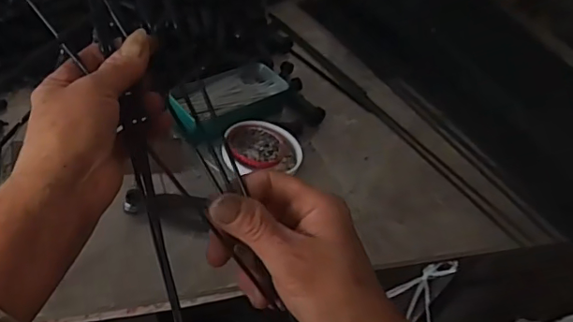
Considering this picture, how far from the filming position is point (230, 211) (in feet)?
0.987

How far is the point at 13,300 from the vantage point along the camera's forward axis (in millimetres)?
232

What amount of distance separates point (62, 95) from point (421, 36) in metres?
0.641

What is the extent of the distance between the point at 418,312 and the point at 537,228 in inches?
11.64

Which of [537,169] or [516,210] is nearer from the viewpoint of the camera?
[516,210]

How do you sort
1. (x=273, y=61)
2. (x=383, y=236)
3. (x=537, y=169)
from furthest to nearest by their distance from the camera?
(x=537, y=169) → (x=273, y=61) → (x=383, y=236)

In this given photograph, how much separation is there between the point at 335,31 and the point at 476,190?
364 mm

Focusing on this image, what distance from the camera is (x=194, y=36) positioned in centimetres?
73.3

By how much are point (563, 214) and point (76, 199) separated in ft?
3.045

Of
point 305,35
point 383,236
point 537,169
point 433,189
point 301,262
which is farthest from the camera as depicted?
point 537,169

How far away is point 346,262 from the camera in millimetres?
307

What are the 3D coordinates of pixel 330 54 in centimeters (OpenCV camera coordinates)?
(6.4, -16.8, 85.1)

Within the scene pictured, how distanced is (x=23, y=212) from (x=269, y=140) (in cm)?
42.2

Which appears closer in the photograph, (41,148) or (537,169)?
(41,148)

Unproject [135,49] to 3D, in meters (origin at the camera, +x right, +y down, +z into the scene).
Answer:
(-0.095, -0.070, 0.314)

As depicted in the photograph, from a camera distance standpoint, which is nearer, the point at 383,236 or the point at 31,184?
the point at 31,184

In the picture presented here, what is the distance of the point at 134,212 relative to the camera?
20.08 inches

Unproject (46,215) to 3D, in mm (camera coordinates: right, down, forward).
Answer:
(-118, 28, 243)

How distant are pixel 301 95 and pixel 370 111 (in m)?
0.093

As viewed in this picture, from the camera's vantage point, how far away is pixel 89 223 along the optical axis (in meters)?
0.269

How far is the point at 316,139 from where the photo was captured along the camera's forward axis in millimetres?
679

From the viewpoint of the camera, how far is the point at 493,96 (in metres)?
0.807

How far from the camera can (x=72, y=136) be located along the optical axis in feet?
0.842
